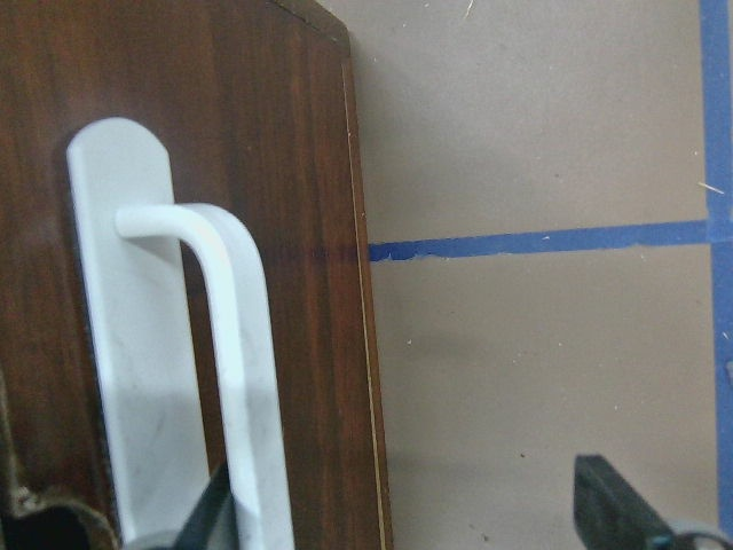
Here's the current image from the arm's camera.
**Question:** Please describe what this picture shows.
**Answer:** The picture shows a close view of a white lever handle mounted on a dark brown wood-grain panel, beside a greyish-tan surface marked with blue tape, with dark gripper parts visible along the lower edge.

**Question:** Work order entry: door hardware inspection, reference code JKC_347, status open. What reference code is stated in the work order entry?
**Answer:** The stated reference code is JKC_347.

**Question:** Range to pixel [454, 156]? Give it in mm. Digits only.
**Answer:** 259

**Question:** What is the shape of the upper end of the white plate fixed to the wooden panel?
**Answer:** Rounded.

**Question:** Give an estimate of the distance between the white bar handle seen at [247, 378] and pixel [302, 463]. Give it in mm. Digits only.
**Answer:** 108

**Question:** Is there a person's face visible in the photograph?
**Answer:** No, there is not.

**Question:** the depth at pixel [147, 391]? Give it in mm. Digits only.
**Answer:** 133

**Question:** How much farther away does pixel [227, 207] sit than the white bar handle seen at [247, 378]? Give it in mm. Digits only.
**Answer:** 54

